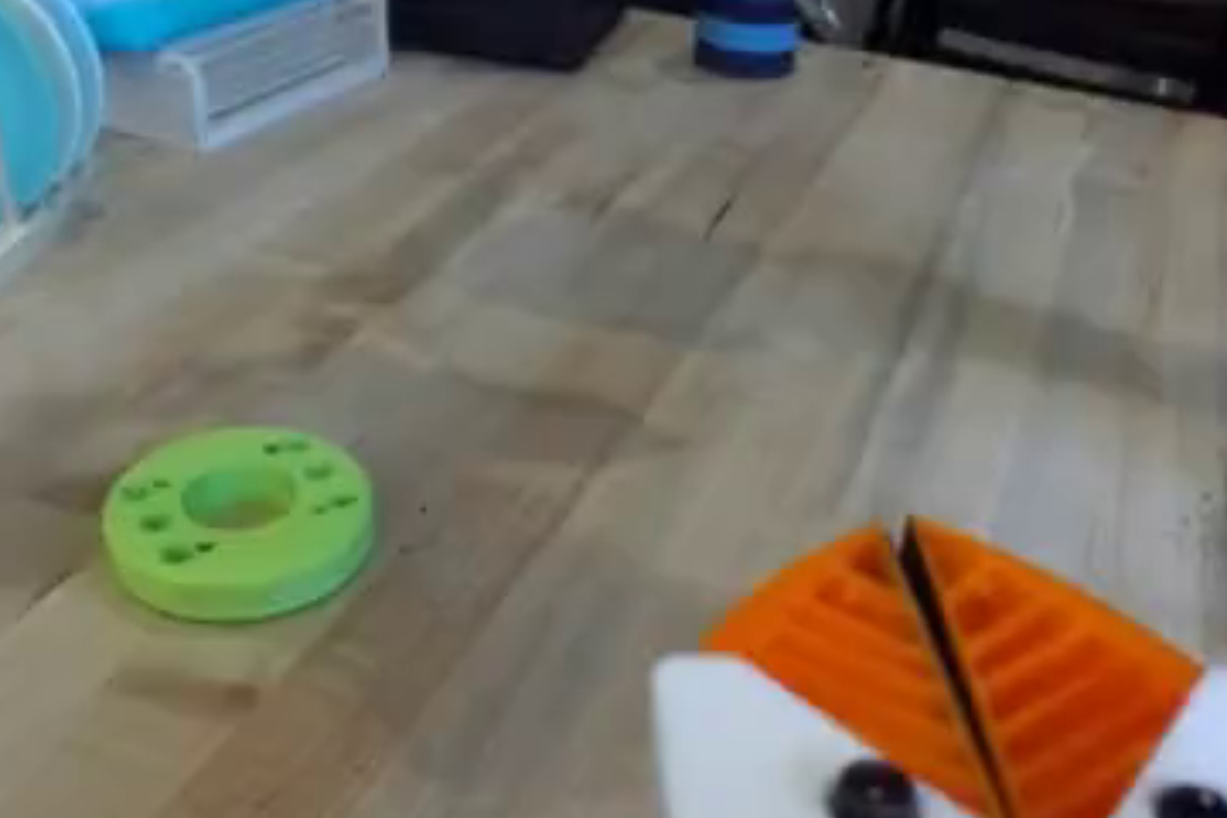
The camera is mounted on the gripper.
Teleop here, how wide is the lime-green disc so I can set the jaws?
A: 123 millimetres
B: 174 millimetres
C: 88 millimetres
C
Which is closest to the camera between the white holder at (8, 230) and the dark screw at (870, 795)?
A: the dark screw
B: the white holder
A
